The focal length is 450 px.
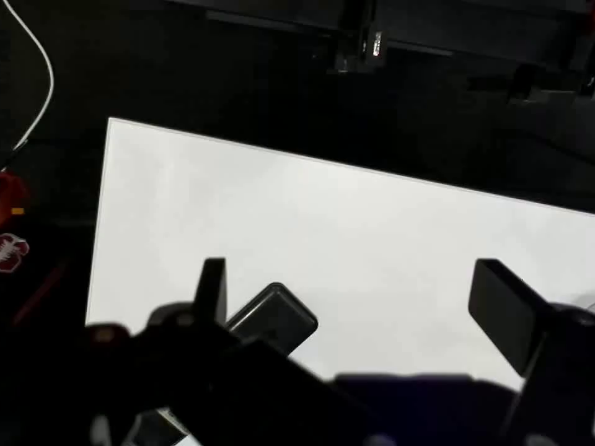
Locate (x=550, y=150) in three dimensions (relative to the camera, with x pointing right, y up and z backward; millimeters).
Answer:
(753, 218, -1429)

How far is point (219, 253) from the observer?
546mm

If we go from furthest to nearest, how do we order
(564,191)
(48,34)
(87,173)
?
(564,191)
(87,173)
(48,34)

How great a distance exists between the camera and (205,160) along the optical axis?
1.681 ft

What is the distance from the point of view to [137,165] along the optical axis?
0.502m

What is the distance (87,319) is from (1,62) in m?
0.948

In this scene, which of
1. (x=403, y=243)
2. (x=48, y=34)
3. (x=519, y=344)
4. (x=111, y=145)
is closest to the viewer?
(x=519, y=344)

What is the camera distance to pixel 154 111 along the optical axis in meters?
1.225

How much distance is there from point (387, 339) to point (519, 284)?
49.8cm

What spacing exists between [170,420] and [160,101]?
2.930ft

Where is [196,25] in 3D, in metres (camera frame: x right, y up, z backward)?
(-0.264, 0.519, -1.176)

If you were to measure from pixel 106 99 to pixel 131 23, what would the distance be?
20.8 centimetres

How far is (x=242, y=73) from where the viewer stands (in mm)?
1229

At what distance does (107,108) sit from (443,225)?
99.0 centimetres

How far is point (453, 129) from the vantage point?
53.56 inches

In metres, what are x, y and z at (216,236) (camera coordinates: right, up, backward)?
(-0.097, -0.016, -0.540)

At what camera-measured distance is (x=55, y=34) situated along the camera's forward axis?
1.133 meters

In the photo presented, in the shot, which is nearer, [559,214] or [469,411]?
[469,411]

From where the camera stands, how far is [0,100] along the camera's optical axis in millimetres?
1163

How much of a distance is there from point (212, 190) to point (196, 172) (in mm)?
27

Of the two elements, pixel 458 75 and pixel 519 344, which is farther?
pixel 458 75

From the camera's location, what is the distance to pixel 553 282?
0.629 m
